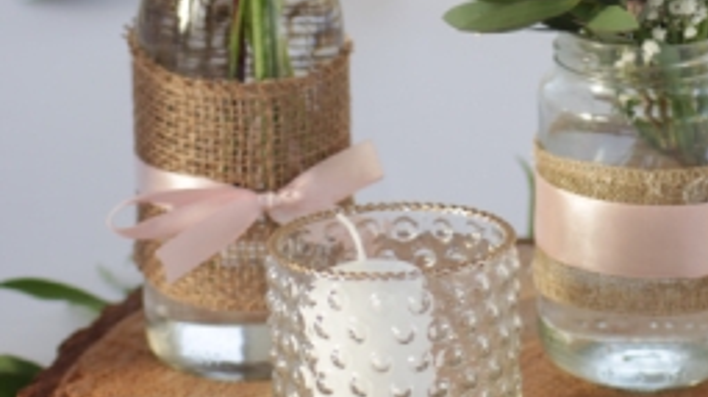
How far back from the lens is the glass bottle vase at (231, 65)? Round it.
105 cm

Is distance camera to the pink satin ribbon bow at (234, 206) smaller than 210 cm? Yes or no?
Yes

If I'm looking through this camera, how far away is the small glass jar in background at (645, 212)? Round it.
102 cm

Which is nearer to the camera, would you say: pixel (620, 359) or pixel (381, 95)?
Pixel (620, 359)

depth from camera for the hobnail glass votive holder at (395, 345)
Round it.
96 cm

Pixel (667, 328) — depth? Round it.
103 cm

